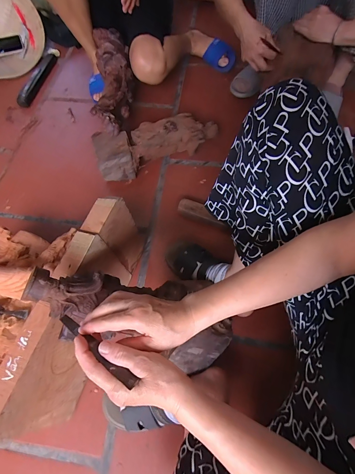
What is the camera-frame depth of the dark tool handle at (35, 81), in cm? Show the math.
Edge pixels: (55, 48), (20, 106)
True span parallel to the image plane ≈ 27.0 cm
Span in pixels = √((55 − 20)² + (106 − 48)²) = 68 px
Focal length ≈ 250 px
Depth = focal length × true span ÷ span in pixels = 250 × 27.0 ÷ 68 = 99.3 cm
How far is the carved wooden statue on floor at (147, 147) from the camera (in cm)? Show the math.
Edge pixels: (96, 159), (217, 132)
True span parallel to the image plane ≈ 38.4 cm
Span in pixels = √((217 − 96)² + (159 − 132)²) = 124 px
Depth = focal length × true span ÷ span in pixels = 250 × 38.4 ÷ 124 = 77.4 cm
